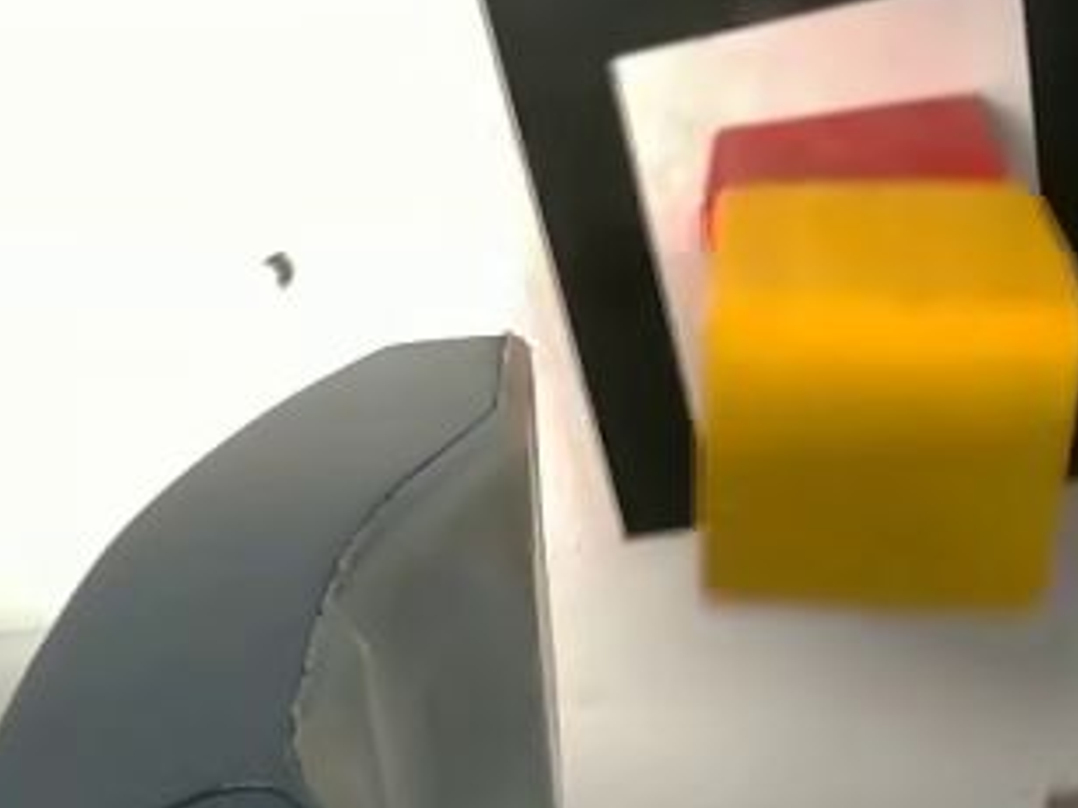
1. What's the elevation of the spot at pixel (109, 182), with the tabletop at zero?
About 0.0 inches
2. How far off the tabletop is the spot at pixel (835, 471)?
About 3.2 inches
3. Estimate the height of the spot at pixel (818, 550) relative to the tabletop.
About 3.2 inches
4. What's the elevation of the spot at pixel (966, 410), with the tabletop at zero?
About 3.2 inches
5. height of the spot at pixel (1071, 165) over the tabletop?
About 0.0 inches
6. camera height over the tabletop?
About 8.6 inches
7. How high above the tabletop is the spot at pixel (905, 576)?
About 3.2 inches
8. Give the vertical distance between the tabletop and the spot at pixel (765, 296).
About 3.0 inches
